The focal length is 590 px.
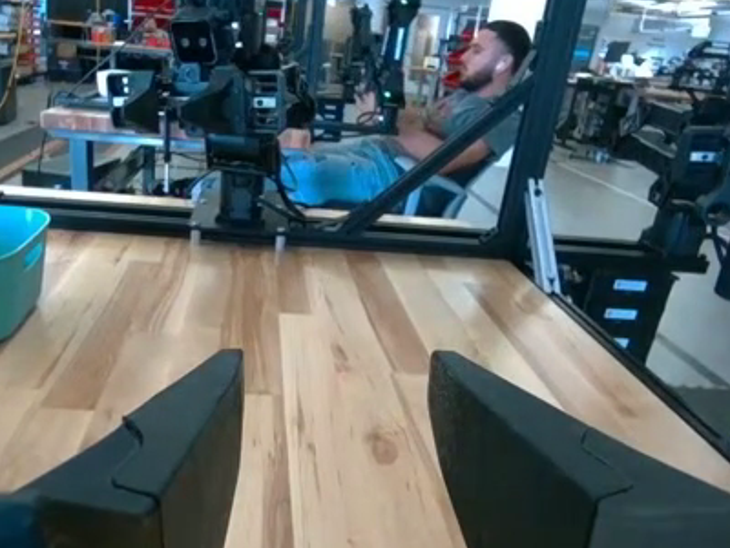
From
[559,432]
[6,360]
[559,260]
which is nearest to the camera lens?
[559,432]

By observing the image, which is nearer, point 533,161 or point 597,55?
point 533,161

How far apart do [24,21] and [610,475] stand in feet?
15.711

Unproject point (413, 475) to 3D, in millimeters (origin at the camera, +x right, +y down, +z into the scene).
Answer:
(30, 128, 381)

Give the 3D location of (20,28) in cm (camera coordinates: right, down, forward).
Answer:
(-237.7, -170.5, 381.7)

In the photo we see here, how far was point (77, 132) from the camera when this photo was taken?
1.633 metres

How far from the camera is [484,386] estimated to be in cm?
9.2

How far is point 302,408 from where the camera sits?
0.431 meters

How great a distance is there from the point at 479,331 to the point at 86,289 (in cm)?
39.0

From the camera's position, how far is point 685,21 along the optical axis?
408.4 centimetres

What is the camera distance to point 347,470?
37.7cm

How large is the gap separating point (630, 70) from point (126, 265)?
4.347 meters

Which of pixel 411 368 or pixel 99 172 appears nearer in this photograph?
pixel 411 368

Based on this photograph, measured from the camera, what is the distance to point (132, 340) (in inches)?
18.96

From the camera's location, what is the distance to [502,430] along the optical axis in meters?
0.081

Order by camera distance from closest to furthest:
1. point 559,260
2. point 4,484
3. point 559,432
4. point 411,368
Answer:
1. point 559,432
2. point 4,484
3. point 411,368
4. point 559,260

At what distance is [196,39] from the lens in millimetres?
561

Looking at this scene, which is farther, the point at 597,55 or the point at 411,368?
the point at 597,55

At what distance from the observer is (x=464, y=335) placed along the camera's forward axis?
22.93 inches

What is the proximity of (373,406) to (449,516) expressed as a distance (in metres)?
0.112

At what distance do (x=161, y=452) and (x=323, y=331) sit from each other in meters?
0.486

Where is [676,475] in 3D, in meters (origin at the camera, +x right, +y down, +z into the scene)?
(0.034, 0.022, 0.068)

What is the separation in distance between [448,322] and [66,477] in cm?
55.9
